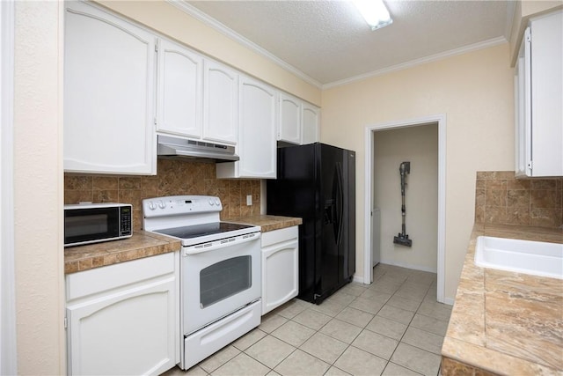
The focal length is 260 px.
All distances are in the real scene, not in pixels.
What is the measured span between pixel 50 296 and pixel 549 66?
2654 mm

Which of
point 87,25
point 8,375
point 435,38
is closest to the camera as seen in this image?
point 8,375

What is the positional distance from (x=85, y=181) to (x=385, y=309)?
270cm

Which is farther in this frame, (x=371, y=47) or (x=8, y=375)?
(x=371, y=47)

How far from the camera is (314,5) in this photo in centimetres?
188

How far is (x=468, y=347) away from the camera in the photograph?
55 cm

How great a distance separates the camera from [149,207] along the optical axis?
6.31 feet

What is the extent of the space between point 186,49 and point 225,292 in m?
1.81

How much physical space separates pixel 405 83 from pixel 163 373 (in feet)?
10.9

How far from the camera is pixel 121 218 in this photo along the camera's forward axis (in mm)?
1580

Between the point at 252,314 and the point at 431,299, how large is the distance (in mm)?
1902

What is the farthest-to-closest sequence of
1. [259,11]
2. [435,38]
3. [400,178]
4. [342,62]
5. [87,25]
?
[400,178], [342,62], [435,38], [259,11], [87,25]

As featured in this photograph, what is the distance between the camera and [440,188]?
8.63ft

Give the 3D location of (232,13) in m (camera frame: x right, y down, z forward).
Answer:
(-0.37, -1.33, 1.98)

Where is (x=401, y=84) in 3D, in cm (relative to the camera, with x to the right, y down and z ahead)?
(131, -113, 284)

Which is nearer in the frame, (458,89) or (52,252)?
(52,252)

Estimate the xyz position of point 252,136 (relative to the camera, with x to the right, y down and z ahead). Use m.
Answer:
(-0.27, -0.49, 2.47)

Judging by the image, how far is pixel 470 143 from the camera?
2.47 metres

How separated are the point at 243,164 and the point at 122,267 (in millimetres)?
1290

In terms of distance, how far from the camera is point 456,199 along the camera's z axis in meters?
2.54

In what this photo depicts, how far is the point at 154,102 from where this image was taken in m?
1.76

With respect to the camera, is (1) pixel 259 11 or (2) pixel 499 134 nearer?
(1) pixel 259 11

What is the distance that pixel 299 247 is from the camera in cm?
268
